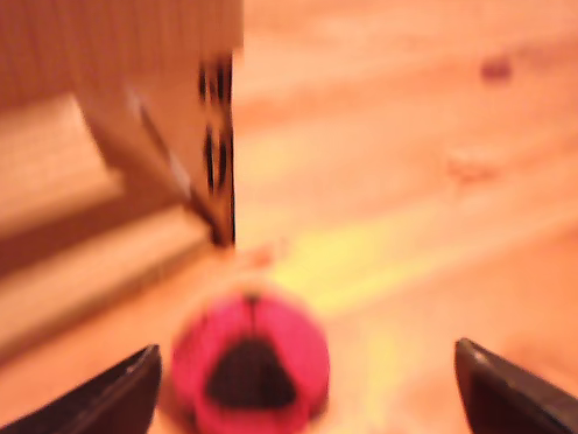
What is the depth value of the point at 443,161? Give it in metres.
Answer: Approximately 0.330 m.
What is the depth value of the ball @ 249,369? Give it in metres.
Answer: Approximately 0.211 m.
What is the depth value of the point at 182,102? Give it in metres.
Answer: Approximately 0.233 m.
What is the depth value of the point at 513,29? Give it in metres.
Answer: Approximately 0.479 m.
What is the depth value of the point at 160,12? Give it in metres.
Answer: Approximately 0.179 m.
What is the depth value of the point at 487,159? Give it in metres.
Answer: Approximately 0.335 m.
